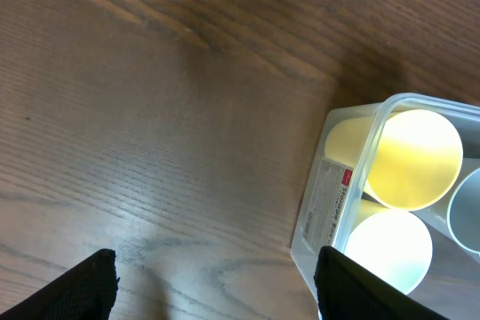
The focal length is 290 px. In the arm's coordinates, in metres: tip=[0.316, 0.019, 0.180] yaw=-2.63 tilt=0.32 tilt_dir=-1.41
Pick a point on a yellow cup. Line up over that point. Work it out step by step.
Yellow cup: at (418, 160)
Going straight down, the gripper lands at: (186, 164)
Error right in the picture ≈ 0.186 m
Error up in the picture ≈ 0.014 m
Picture right, in the arm's axes = (cos(yaw), sin(yaw)) = (cos(-2.63), sin(-2.63)) = (-0.872, -0.490)
Picture up, in the arm's axes = (-sin(yaw), cos(yaw)) = (0.490, -0.872)
Move = error right × picture right + error up × picture up = 0.186 × (-0.872, -0.490) + 0.014 × (0.490, -0.872) = (-0.155, -0.103) m
Target = tip + move = (0.316, 0.019) + (-0.155, -0.103) = (0.161, -0.084) m
Distance to move = √((-0.155)² + (-0.103)²) = 0.186 m
Lined up before moving (within 0.02 m)? 0.186 ≥ 0.02, so no
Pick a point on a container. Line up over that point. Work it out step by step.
Container: at (337, 179)
Going straight down, the gripper lands at: (186, 164)
Error right in the picture ≈ 0.119 m
Error up in the picture ≈ -0.001 m
Picture right, in the arm's axes = (cos(yaw), sin(yaw)) = (cos(-2.63), sin(-2.63)) = (-0.872, -0.490)
Picture up, in the arm's axes = (-sin(yaw), cos(yaw)) = (0.490, -0.872)
Move = error right × picture right + error up × picture up = 0.119 × (-0.872, -0.490) + (-0.001) × (0.490, -0.872) = (-0.104, -0.057) m
Target = tip + move = (0.316, 0.019) + (-0.104, -0.057) = (0.212, -0.038) m
Distance to move = √((-0.104)² + (-0.057)²) = 0.119 m
Lined up before moving (within 0.02 m)? 0.119 ≥ 0.02, so no
